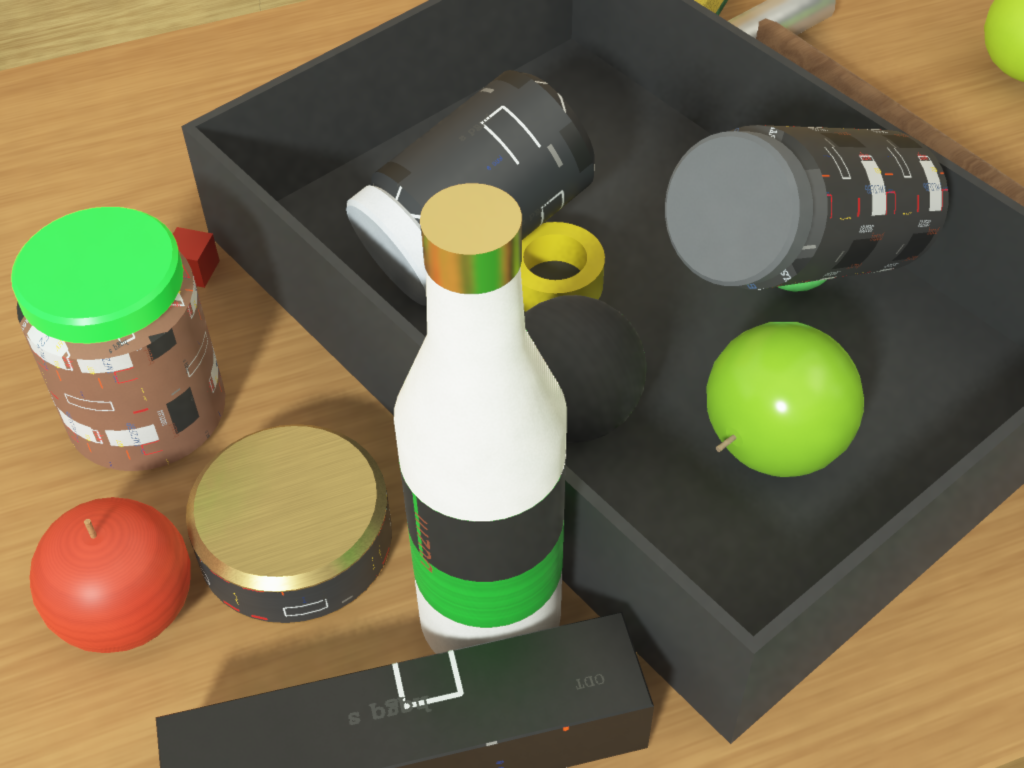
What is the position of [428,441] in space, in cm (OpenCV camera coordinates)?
(-2.8, 1.9, 45.7)

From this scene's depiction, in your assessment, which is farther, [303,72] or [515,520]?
[303,72]

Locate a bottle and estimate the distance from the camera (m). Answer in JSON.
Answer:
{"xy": [481, 434], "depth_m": 0.448}

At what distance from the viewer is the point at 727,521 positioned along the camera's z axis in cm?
60.8

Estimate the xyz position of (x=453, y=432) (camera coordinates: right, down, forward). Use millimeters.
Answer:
(-19, 16, 450)

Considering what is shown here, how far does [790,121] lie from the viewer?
71.4cm

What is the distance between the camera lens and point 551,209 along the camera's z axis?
67.1 cm

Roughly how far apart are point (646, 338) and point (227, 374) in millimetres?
206

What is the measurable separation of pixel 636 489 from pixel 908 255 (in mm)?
162

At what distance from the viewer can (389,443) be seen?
64.1 cm

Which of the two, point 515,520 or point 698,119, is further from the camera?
point 698,119

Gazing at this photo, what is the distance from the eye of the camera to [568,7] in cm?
80.8

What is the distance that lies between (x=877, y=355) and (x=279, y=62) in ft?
1.29

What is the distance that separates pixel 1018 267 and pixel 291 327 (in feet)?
1.15

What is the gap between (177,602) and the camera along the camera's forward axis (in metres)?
0.56

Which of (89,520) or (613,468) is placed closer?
(89,520)

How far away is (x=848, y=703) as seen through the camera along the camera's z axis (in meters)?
0.56

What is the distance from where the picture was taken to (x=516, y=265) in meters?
0.41
